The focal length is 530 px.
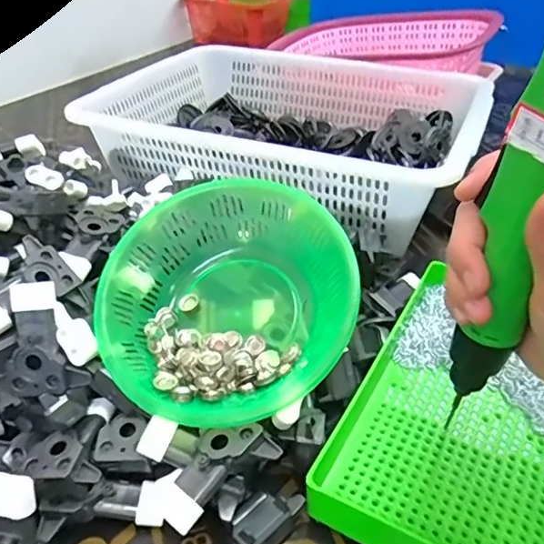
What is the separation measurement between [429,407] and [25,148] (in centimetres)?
38.9

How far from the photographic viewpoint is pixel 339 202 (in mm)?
472

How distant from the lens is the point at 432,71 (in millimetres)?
638

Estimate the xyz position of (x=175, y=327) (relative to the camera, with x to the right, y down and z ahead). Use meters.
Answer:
(-0.065, 0.038, 0.360)

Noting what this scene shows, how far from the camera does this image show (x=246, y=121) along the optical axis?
0.709 m

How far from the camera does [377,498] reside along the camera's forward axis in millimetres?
312

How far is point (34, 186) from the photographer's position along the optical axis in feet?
1.351

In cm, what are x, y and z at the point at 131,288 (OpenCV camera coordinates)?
(-9.4, 1.1, 35.6)

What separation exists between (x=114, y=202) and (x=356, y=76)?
361 mm

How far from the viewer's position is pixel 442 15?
2.544 ft

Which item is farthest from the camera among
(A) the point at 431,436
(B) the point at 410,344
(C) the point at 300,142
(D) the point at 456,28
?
(D) the point at 456,28

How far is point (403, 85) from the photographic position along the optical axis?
0.649 metres

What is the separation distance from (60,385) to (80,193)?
190mm

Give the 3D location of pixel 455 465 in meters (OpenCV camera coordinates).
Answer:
(0.113, 0.119, 0.328)

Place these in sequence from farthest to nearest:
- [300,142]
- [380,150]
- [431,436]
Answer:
[300,142] → [380,150] → [431,436]

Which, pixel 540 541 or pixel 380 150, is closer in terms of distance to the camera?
pixel 540 541

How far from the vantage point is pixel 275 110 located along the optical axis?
2.388 ft

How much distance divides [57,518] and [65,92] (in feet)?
2.696

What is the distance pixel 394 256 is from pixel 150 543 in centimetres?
30.7

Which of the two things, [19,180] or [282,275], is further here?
[19,180]

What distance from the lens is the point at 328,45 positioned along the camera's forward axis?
34.18 inches

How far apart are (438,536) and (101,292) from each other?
0.244 m

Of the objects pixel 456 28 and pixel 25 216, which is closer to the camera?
pixel 25 216
